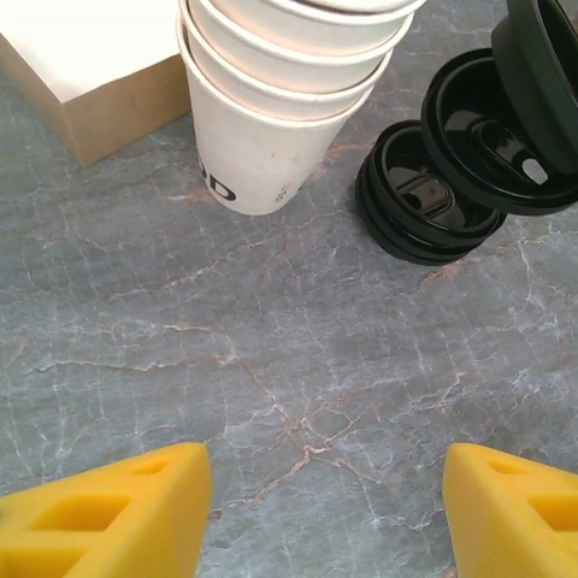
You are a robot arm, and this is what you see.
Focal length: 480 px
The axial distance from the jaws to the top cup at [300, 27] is 3.9 inches.
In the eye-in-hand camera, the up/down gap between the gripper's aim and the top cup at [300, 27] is 3.2 inches up.
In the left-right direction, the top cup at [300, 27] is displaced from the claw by 0.4 inches to the left.
